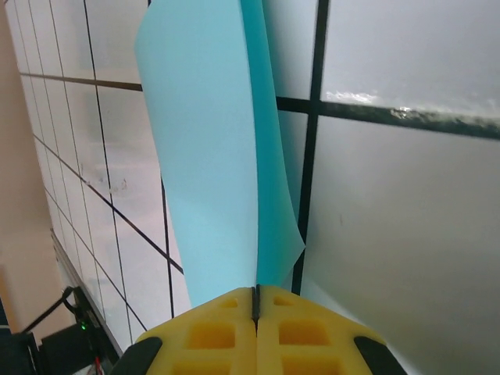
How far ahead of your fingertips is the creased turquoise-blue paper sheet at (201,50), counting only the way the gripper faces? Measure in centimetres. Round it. About 5cm.
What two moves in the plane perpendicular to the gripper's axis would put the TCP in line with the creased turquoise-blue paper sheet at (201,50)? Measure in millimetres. Left 19mm, then up 68mm.
